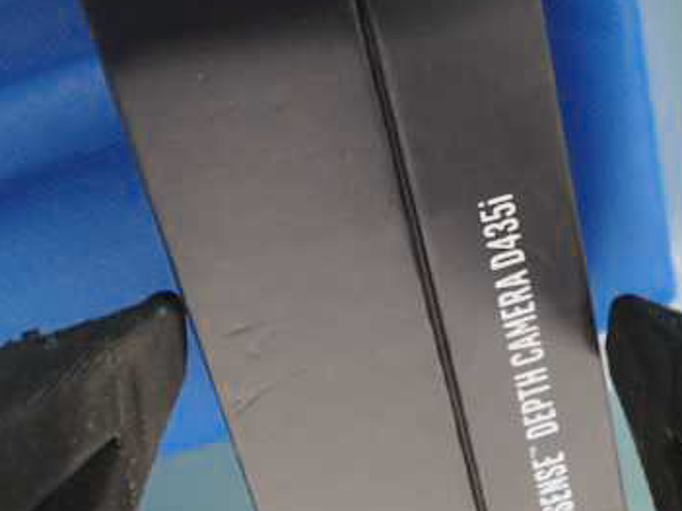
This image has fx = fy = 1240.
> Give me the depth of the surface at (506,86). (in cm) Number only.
15.2
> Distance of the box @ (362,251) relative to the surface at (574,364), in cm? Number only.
3.5
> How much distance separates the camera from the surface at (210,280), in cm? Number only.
16.0
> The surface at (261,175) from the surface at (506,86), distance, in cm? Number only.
3.2
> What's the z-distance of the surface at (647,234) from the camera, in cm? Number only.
26.0
